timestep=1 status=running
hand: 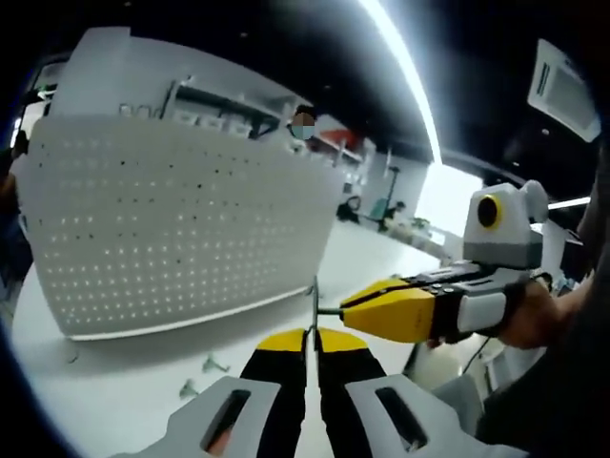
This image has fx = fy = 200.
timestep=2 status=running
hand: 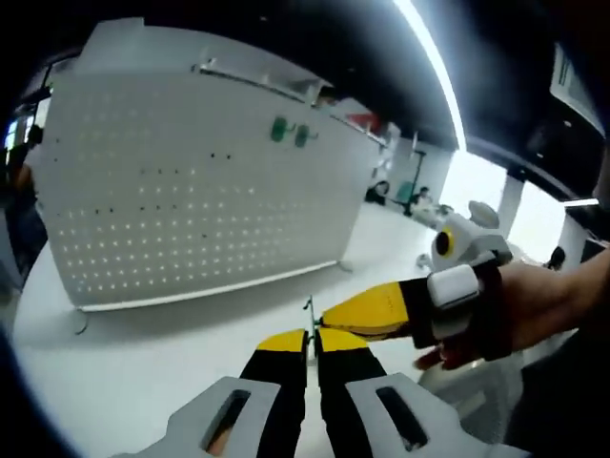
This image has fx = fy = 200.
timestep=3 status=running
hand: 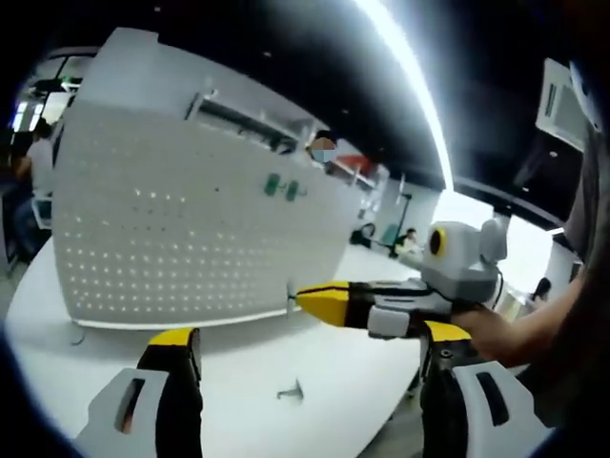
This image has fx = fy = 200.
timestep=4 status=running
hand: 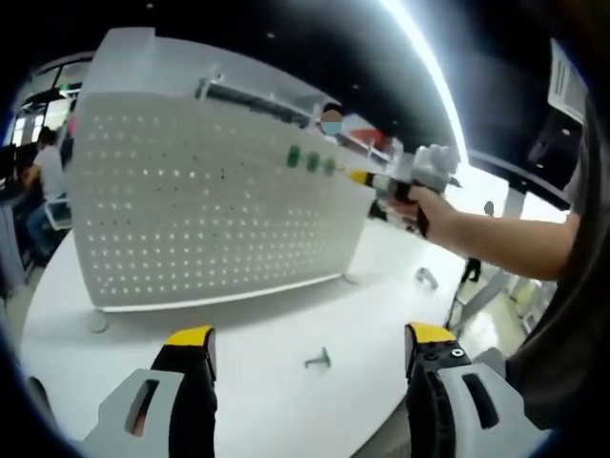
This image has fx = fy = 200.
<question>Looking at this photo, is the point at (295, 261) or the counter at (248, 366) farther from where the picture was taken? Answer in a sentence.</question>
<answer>The point at (295, 261) lies farther out.</answer>
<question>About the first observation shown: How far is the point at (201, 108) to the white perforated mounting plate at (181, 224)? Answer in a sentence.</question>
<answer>The distance is about 2.57 m.</answer>
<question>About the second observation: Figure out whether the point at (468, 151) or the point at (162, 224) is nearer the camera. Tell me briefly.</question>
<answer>Looks like the point at (162, 224).</answer>
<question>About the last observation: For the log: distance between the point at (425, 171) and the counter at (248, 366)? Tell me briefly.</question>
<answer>Approximately 0.41 m.</answer>
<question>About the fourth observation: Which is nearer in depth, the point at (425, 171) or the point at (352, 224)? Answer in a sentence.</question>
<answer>The closer one is the point at (425, 171).</answer>
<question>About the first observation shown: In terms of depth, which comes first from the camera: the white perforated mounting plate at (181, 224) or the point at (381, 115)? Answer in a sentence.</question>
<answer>Pretty sure it's the white perforated mounting plate at (181, 224).</answer>
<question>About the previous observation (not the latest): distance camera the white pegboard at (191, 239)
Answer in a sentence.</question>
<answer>It's 0.30 m away.</answer>
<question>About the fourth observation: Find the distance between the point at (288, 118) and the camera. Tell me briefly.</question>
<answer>2.79 m from the camera.</answer>
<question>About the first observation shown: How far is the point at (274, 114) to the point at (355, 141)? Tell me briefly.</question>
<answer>roughly 2.51 m</answer>
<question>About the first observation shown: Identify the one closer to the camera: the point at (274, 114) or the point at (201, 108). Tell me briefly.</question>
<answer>The point at (201, 108), by the look of it.</answer>
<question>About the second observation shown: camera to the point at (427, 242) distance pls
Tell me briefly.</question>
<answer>Approximately 1.14 m.</answer>
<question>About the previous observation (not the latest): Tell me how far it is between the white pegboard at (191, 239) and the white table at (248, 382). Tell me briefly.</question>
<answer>0.26 m</answer>
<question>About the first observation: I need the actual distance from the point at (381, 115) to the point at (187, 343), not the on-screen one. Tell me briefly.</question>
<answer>Close to 4.32 m.</answer>
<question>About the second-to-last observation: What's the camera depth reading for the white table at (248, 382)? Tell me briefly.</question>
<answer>Somewhere near 0.27 m.</answer>
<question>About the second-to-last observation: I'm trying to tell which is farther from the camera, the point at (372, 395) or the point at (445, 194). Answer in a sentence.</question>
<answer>The point at (445, 194) is further away.</answer>
